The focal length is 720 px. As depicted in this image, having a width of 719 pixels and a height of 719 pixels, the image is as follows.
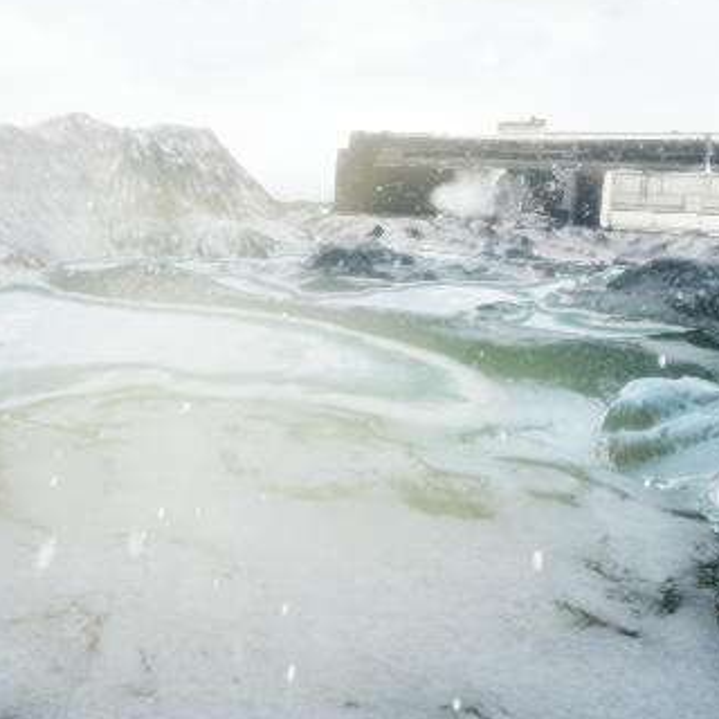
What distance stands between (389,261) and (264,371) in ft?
41.4

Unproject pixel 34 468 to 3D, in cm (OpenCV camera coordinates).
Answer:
(-403, 135, 862)

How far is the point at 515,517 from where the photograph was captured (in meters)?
8.31

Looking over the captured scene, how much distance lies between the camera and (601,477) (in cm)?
959

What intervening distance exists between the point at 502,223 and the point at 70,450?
31.1 metres

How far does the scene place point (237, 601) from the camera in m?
6.48

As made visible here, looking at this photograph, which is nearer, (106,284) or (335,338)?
(335,338)

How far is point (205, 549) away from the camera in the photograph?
7.18 meters

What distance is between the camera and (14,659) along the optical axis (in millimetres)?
5242

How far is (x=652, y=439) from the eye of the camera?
10.4 m

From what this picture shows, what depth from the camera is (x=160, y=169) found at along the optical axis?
105ft

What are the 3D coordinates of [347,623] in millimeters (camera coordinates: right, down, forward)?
(-167, 2151, 6458)

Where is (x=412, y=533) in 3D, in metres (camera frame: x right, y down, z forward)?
(0.46, 1.72, 7.93)

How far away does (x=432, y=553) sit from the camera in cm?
763

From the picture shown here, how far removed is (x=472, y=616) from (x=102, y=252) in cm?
2424

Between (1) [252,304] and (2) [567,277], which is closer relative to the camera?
(1) [252,304]

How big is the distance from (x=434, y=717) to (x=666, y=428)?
6426mm

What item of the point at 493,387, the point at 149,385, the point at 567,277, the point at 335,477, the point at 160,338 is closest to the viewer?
the point at 335,477

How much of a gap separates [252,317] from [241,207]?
17.7 meters

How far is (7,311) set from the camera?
1791 cm

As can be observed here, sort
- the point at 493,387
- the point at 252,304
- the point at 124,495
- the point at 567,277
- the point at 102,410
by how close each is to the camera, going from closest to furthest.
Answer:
1. the point at 124,495
2. the point at 102,410
3. the point at 493,387
4. the point at 252,304
5. the point at 567,277

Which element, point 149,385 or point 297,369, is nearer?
point 149,385

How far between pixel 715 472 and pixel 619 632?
369 cm
